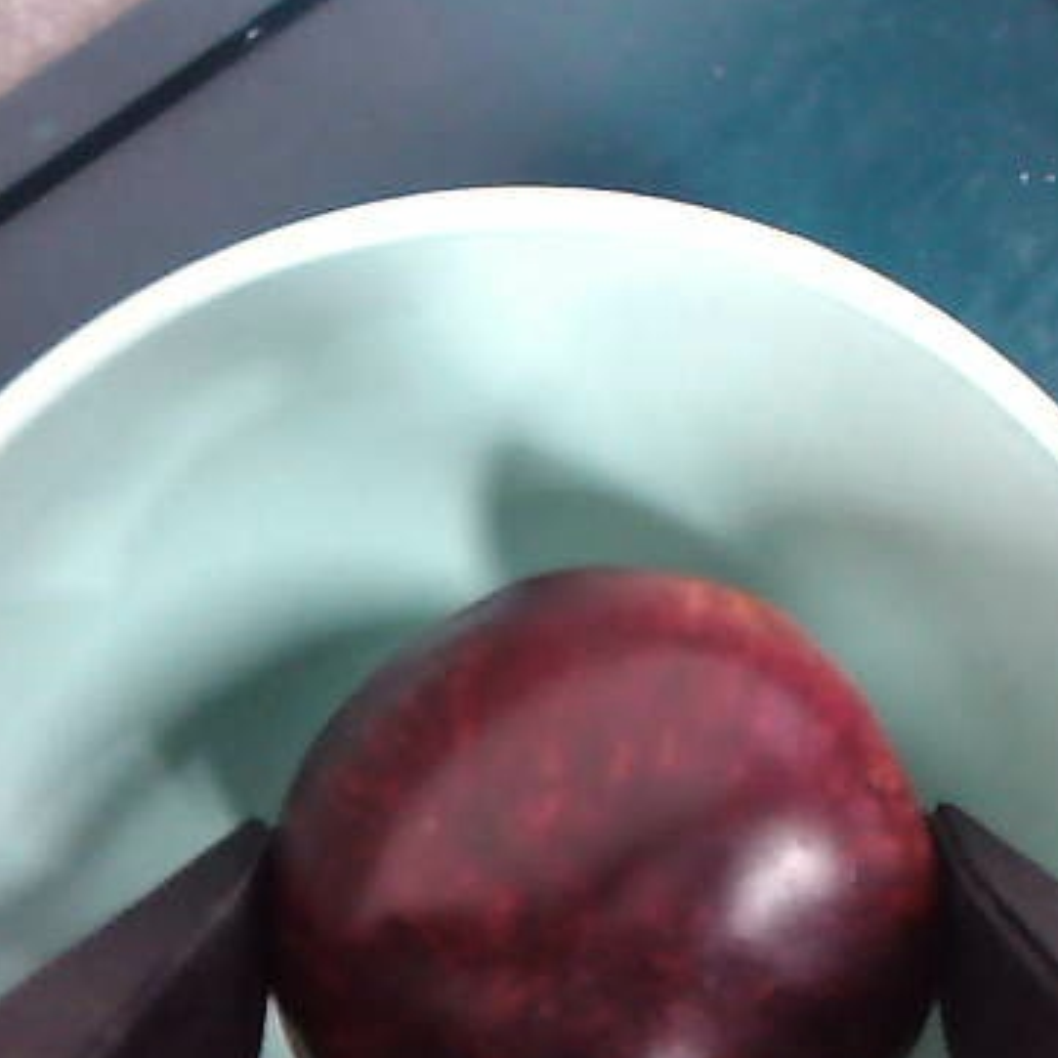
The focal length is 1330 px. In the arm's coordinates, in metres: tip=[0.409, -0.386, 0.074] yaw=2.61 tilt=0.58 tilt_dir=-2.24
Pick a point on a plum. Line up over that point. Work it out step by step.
Plum: pixel (602, 971)
Where the gripper would land: (618, 852)
Error right in the picture ~ -0.004 m
Error up in the picture ~ -0.007 m
Picture right, in the arm's axes = (cos(yaw), sin(yaw)) = (cos(2.61), sin(2.61)) = (-0.862, 0.507)
Picture up, in the arm's axes = (-sin(yaw), cos(yaw)) = (-0.507, -0.862)
Move = error right * picture right + error up * picture up = -0.004 * (-0.862, 0.507) + (-0.007) * (-0.507, -0.862) = (0.007, 0.004) m
Target = tip + move = (0.409, -0.386) + (0.007, 0.004) = (0.416, -0.382) m
Distance to move = sqrt(0.007**2 + 0.004**2) = 0.008 m
Lined up to begin with (within 0.02 m)? 0.008 < 0.02, so yes
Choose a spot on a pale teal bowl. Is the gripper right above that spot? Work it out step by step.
Pale teal bowl: pixel (529, 212)
Where the gripper would land: (618, 852)
Error right in the picture ~ -0.009 m
Error up in the picture ~ 0.054 m
Picture right, in the arm's axes = (cos(yaw), sin(yaw)) = (cos(2.61), sin(2.61)) = (-0.862, 0.507)
Picture up, in the arm's axes = (-sin(yaw), cos(yaw)) = (-0.507, -0.862)
Move = error right * picture right + error up * picture up = -0.009 * (-0.862, 0.507) + 0.054 * (-0.507, -0.862) = (-0.020, -0.051) m
Target = tip + move = (0.409, -0.386) + (-0.020, -0.051) = (0.389, -0.437) m
Distance to move = sqrt((-0.020)**2 + (-0.051)**2) = 0.055 m
Lined up (within 0.02 m)? 0.055 >= 0.02, so no
